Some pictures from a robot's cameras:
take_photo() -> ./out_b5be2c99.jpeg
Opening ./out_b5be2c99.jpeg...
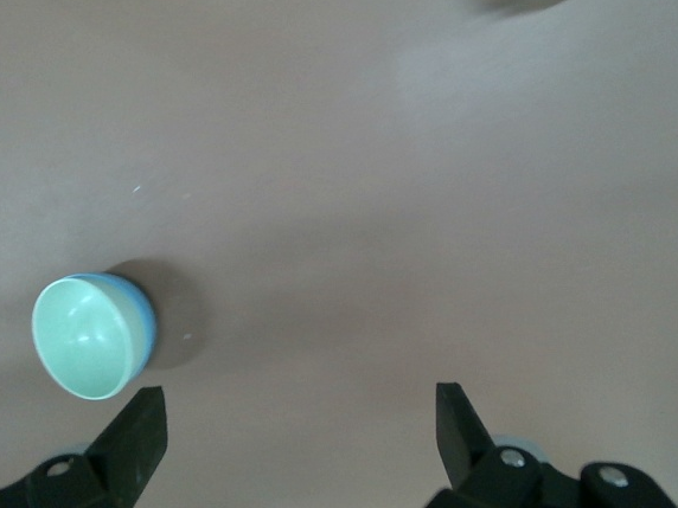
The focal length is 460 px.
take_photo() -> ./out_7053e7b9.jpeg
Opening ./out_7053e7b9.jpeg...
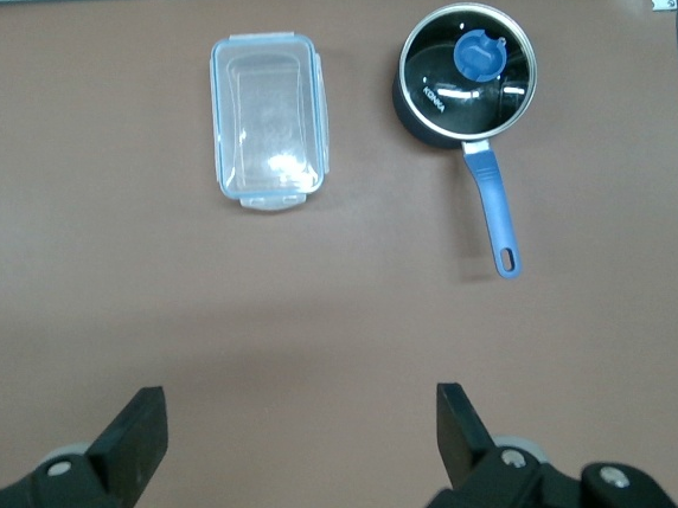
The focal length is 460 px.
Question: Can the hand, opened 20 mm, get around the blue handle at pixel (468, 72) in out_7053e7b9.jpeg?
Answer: no

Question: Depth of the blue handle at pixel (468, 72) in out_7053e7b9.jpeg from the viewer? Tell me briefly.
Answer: 534 mm.

